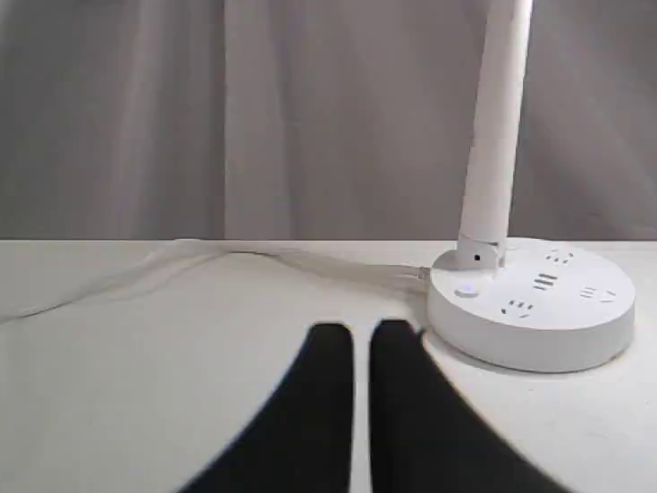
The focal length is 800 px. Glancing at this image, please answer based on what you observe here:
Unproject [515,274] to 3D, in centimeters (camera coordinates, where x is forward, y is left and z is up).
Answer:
(57.9, -13.4, -2.0)

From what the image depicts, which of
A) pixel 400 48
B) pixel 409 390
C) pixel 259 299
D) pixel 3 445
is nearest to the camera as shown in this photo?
pixel 409 390

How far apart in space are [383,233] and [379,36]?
1.131ft

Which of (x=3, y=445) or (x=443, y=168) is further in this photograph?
(x=443, y=168)

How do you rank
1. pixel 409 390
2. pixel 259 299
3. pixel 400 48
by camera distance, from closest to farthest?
1. pixel 409 390
2. pixel 259 299
3. pixel 400 48

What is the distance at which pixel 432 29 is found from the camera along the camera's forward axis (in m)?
1.333

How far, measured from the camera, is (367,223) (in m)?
1.426

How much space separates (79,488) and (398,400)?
38.7cm

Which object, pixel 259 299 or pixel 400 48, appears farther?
pixel 400 48

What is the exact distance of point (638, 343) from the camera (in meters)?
0.553

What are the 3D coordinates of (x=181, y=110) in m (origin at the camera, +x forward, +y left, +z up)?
(1.429, 0.261, 0.242)

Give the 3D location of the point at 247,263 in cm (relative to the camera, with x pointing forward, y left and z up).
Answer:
(68.6, 6.9, -1.4)

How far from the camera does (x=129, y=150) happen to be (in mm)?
1470

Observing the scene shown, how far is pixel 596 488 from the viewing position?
1.401 ft

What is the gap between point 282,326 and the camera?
1.934ft

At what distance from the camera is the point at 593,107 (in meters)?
1.432

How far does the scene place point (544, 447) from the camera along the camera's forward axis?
458 mm

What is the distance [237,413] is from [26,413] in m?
0.126

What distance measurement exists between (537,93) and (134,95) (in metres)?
0.722

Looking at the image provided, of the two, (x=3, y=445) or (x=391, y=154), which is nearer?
(x=3, y=445)

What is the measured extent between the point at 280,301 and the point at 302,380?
1.726ft

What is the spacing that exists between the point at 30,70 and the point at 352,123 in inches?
23.20

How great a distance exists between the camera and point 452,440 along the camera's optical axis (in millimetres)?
84
